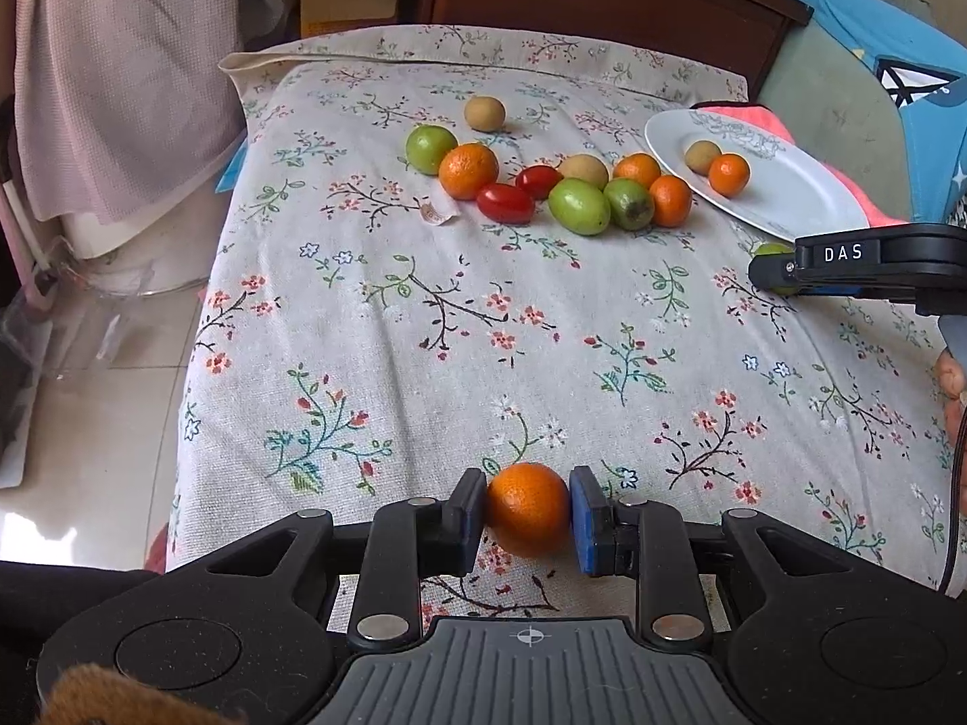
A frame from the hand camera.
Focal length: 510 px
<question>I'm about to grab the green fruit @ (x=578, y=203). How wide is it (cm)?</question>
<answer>3.5 cm</answer>
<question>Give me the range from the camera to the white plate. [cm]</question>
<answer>36.3 cm</answer>
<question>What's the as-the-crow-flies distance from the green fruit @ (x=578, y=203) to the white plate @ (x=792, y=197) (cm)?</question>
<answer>22.5 cm</answer>
